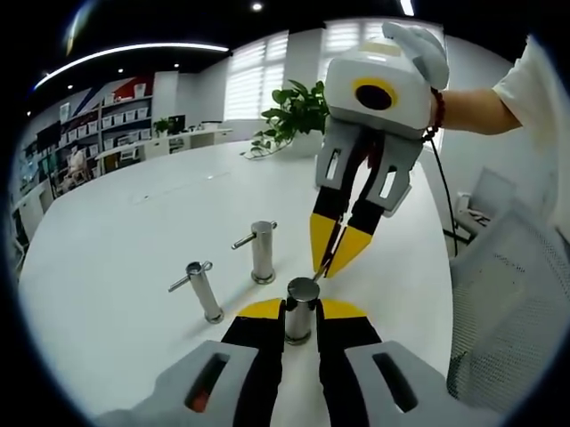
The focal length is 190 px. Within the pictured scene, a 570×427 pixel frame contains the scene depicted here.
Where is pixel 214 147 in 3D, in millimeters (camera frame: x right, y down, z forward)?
(-480, -399, 950)

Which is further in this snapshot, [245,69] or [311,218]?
[245,69]

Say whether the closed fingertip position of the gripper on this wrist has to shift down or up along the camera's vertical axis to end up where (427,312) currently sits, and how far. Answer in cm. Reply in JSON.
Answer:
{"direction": "down", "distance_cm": 4.8}

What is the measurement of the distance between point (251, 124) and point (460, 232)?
3695 mm

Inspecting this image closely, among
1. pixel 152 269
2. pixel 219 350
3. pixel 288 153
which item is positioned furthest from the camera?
pixel 288 153

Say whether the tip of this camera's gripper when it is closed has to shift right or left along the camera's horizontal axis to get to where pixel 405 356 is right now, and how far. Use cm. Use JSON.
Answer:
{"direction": "right", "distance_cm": 3.6}

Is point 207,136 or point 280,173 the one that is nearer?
point 280,173

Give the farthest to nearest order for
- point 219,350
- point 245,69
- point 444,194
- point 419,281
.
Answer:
1. point 245,69
2. point 444,194
3. point 419,281
4. point 219,350

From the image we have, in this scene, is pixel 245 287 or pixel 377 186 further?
pixel 245 287

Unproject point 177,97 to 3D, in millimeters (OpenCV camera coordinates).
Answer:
(-3118, -3094, 3390)

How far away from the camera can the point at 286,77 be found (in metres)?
2.371

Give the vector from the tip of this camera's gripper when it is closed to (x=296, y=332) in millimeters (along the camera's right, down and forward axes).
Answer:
(-5, 29, 8)

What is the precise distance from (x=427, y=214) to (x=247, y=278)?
43.2cm

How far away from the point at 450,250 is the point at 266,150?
6.619ft

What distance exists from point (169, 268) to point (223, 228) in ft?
0.350

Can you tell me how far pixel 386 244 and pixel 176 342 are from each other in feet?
0.968

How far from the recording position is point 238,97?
3136 mm

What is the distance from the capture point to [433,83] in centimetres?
7.3

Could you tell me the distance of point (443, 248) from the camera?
0.263m

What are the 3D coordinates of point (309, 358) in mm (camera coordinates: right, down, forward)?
(9, 112, 118)

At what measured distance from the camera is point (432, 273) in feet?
0.683

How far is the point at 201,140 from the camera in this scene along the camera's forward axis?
294.7cm

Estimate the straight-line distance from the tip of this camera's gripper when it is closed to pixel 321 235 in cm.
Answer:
5.4

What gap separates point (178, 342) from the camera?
0.108 metres

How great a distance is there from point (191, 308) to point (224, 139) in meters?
3.229

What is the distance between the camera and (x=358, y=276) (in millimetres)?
206

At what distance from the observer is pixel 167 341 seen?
0.105 m
